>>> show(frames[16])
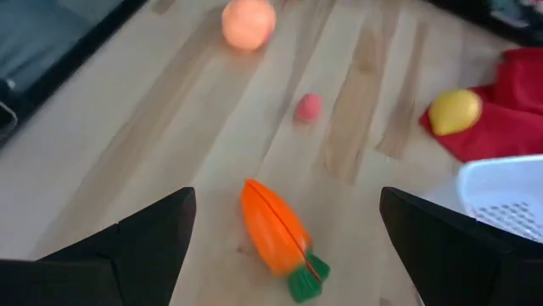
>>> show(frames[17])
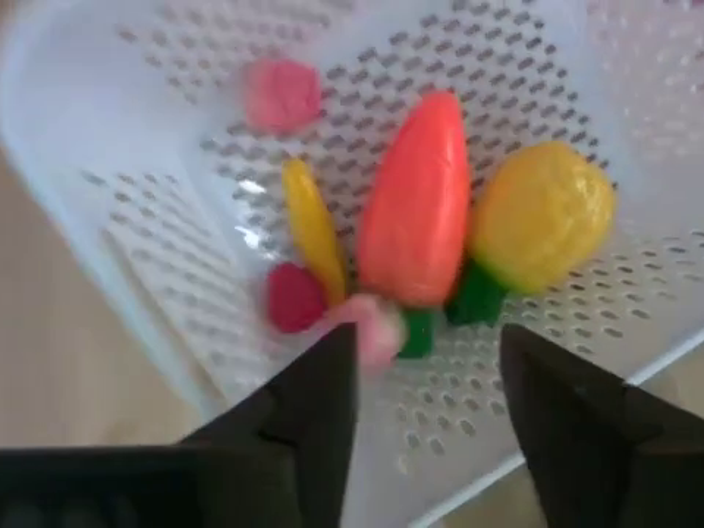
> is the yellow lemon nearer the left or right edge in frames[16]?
right
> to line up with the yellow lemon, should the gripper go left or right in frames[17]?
right
